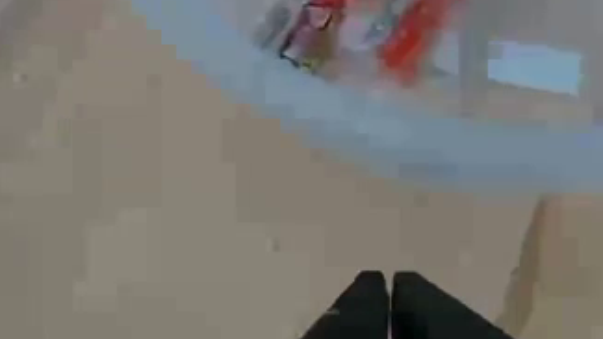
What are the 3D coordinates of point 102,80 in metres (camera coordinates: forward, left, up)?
(0.174, 0.057, 0.025)

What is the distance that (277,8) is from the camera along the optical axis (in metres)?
0.178

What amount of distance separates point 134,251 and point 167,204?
0.048 feet

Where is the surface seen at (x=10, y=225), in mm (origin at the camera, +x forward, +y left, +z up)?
(161, 78, -15)

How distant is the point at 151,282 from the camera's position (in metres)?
0.154

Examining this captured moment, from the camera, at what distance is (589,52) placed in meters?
0.167

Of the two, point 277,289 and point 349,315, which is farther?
point 277,289

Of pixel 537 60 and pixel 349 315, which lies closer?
pixel 349 315

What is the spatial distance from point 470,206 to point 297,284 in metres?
0.049

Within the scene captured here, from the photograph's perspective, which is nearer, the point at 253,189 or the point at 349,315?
the point at 349,315

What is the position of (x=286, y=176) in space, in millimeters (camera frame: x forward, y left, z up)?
(161, 4, -2)

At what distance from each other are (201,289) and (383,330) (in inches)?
3.27

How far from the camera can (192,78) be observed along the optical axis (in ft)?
0.565

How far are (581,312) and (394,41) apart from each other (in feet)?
0.288

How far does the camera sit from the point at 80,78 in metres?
0.174

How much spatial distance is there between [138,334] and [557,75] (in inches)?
5.18

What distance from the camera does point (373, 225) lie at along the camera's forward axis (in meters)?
0.155

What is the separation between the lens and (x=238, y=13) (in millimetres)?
178

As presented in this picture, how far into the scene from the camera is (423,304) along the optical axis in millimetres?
84

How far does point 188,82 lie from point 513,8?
0.095 m

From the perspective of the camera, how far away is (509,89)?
0.540 feet
